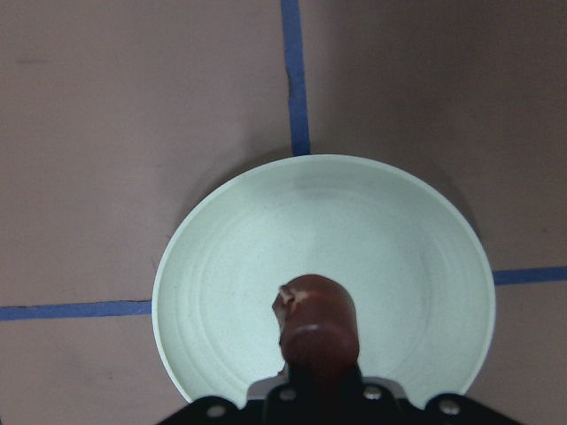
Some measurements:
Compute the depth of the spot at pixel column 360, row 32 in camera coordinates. 21.8 centimetres.
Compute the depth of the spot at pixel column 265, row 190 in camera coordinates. 23.3 centimetres.
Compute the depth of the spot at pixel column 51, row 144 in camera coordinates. 24.1 centimetres.
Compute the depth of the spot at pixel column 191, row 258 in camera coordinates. 24.5 centimetres.
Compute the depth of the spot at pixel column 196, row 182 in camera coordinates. 24.4 centimetres.
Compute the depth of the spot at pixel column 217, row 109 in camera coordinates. 23.2 centimetres.
